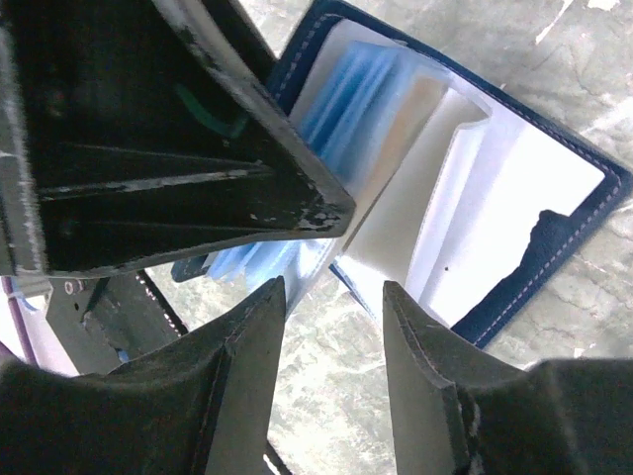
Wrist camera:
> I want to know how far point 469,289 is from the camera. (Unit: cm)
17 centimetres
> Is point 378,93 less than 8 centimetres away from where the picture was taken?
no
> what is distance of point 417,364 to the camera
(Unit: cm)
8 centimetres
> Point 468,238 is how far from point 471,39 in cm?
7 centimetres
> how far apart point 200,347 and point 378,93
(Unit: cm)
8 centimetres
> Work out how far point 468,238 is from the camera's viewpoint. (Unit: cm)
16 centimetres
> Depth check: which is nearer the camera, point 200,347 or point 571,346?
point 200,347
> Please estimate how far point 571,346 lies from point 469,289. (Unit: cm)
4 centimetres
